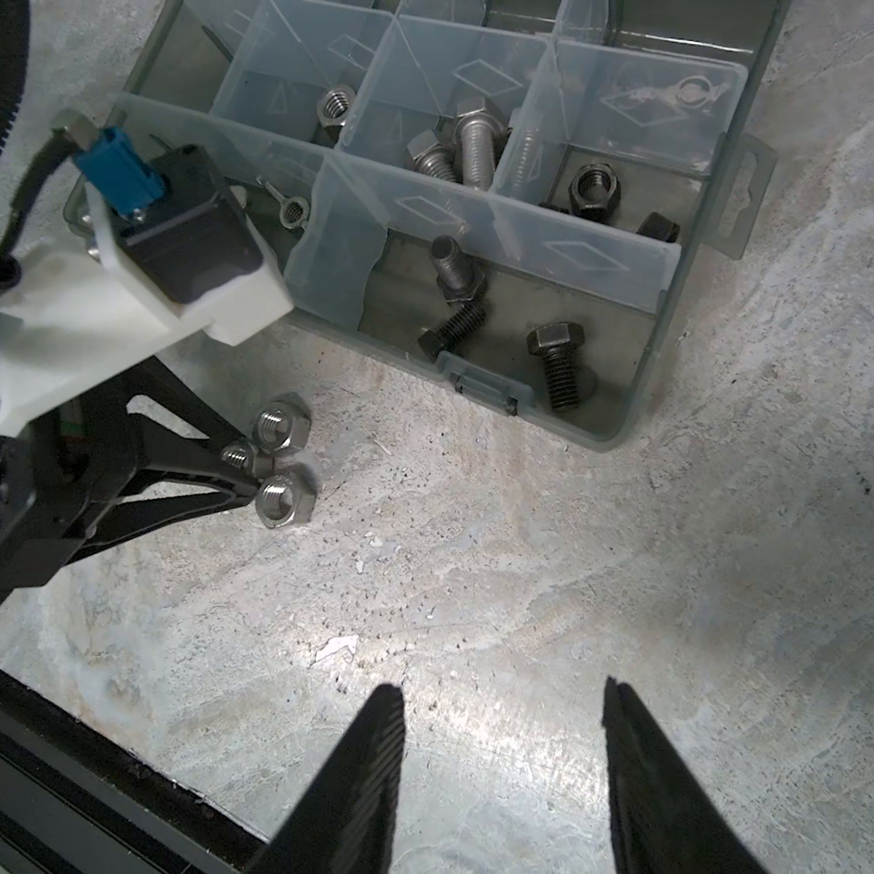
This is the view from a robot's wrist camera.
Prompt: In a horizontally mirrored copy of this shot, the black screw at pixel column 559, row 338 sits on which side of the nut at pixel column 287, row 499, left or right?
Response: left

Prompt: If the nut at pixel column 287, row 499 were pushed directly away from the centre of the photo, which way would it move in the image, left or right?
Response: left

